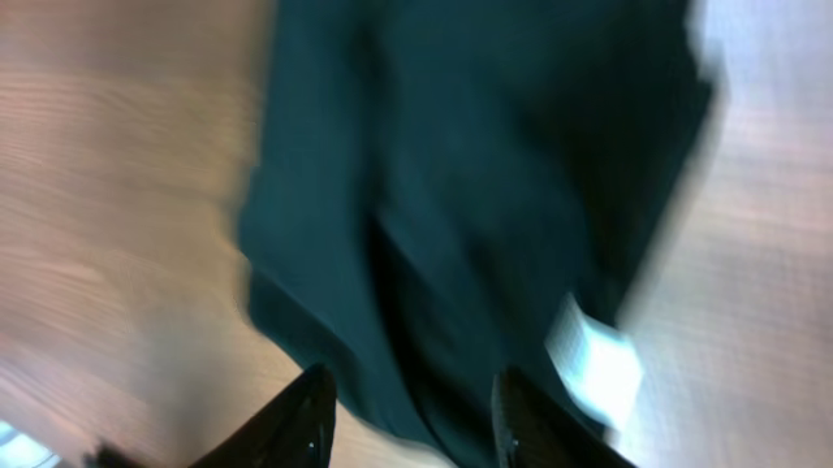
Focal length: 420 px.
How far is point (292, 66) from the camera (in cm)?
23.4
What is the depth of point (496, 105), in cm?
19.0
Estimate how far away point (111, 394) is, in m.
0.411
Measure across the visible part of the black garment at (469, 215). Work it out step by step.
Actual size ≈ 22.3 cm
Endpoints: (252, 176), (645, 247)
Size in the image = √((645 − 252)² + (247 − 176)²) = 399 px
